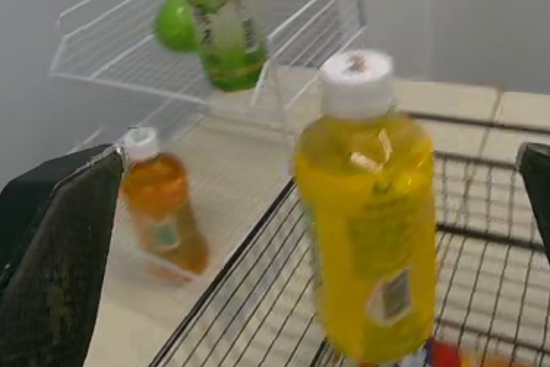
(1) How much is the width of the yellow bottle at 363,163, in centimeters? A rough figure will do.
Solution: 5 centimeters.
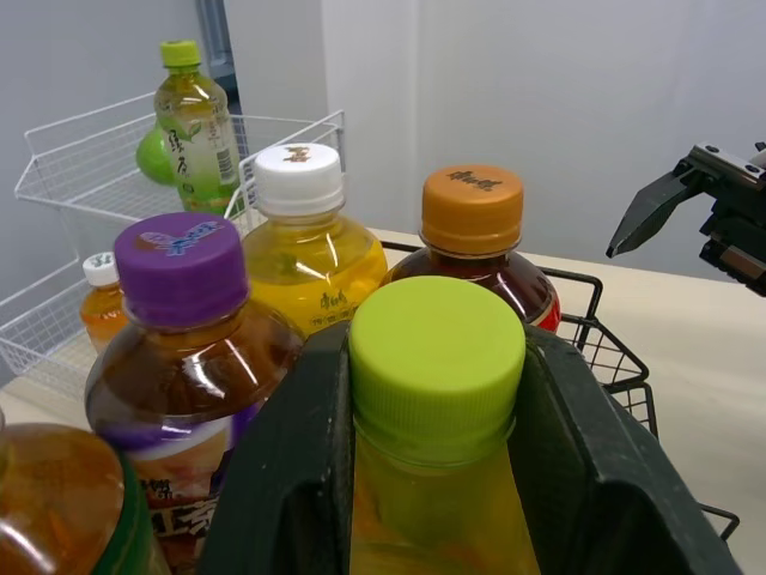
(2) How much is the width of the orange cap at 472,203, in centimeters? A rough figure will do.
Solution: 3 centimeters.
